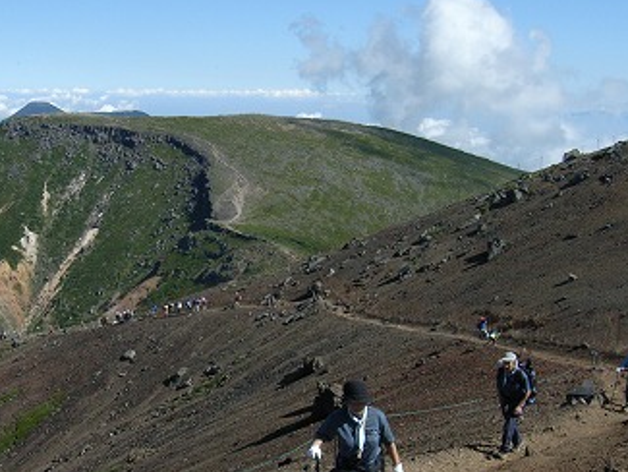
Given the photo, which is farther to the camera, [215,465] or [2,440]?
[2,440]

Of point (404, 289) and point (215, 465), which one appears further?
point (404, 289)

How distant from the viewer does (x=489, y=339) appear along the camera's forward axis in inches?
1360

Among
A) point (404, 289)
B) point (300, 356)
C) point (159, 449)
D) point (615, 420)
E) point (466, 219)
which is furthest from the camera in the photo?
point (466, 219)

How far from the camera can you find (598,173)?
56.8 metres

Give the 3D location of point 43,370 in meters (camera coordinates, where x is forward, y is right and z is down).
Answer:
(58.57, -18.44, 9.17)

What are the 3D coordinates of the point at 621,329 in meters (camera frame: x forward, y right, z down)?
(31.58, 10.33, 3.24)

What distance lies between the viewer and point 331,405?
90.8ft

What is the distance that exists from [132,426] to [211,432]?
9.90m

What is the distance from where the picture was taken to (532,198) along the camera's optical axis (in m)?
58.6

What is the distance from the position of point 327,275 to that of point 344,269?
120 cm

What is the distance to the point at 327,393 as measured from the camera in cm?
2797

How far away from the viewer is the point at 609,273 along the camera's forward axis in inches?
1571

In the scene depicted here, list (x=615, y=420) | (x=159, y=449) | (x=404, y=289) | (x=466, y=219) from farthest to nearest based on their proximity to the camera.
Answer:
(x=466, y=219), (x=404, y=289), (x=159, y=449), (x=615, y=420)

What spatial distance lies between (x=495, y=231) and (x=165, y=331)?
20.8m

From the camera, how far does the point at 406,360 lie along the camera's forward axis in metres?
34.5

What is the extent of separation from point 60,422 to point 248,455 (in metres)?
25.1

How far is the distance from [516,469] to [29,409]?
43429 mm

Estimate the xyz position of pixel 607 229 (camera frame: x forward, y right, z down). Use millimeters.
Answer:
(46222, 14374, -244)

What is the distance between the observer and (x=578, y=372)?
2577 cm

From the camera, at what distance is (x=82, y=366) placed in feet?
185

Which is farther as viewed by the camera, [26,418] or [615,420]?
[26,418]

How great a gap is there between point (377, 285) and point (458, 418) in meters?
29.8
